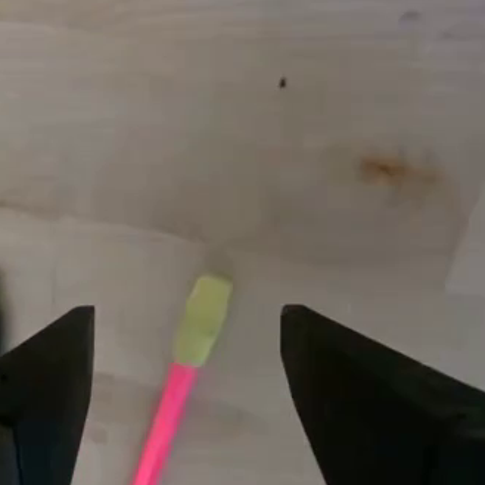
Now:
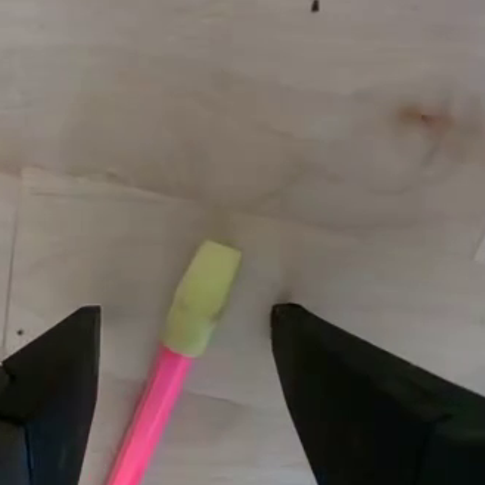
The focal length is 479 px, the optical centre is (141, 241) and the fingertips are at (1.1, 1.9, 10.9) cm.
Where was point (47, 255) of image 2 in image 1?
[80, 282]
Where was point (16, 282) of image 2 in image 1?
[58, 303]
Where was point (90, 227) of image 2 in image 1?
[111, 261]
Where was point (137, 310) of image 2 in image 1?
[152, 328]
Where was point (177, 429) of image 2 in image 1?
[193, 427]
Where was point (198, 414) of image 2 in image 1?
[207, 419]
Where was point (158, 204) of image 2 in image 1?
[162, 242]
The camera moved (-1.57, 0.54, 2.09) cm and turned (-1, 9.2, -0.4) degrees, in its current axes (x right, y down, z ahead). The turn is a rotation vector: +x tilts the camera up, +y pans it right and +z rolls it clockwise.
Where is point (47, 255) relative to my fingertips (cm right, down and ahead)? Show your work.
Match in image 1: (80, 282)
Lens distortion: small
Corrected for the turn = (80, 282) rotated by (1, -9.2, 0.4) degrees = (-1, 274)
Disparity in x = -1 − 47 = -48 px
Pixels from centre = -1 − 141 = -142 px
Depth = (focal length × move right − pixels from centre × move ahead) / disparity = (479 × (-1.57) − (-142) × 2.09) / (-48) = (-752.03 − (-296.78)) / (-48) = -455.25 / (-48) = 9.5 cm
Right of the camera = (x − centre x) × depth / focal length = (47 − 141) × 9.5 / 479 = -1.9 cm
Down from the camera = (y − centre y) × depth / focal length = (255 − 241) × 9.5 / 479 = 0.3 cm
Offset = (right, down, depth) − fingertips = (-1.9, 0.3, 9.5) − (1.1, 1.9, 10.9) = (-3.0, -1.6, -1.4) cm
Would the fingertips close on that exact spot? no
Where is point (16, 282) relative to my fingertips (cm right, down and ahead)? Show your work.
Match in image 1: (58, 303)
Lens distortion: small
Corrected for the turn = (58, 303) rotated by (1, -9.2, 0.4) degrees = (-24, 296)
Disparity in x = -24 − 16 = -40 px
Pixels from centre = -24 − 141 = -165 px
Depth = (focal length × move right − pixels from centre × move ahead) / disparity = (479 × (-1.57) − (-165) × 2.09) / (-40) = (-752.03 − (-344.85)) / (-40) = -407.18 / (-40) = 10.2 cm
Right of the camera = (x − centre x) × depth / focal length = (16 − 141) × 10.2 / 479 = -2.7 cm
Down from the camera = (y − centre y) × depth / focal length = (282 − 241) × 10.2 / 479 = 0.9 cm
Offset = (right, down, depth) − fingertips = (-2.7, 0.9, 10.2) − (1.1, 1.9, 10.9) = (-3.8, -1.0, -0.7) cm
Would the fingertips close on that exact spot? maybe
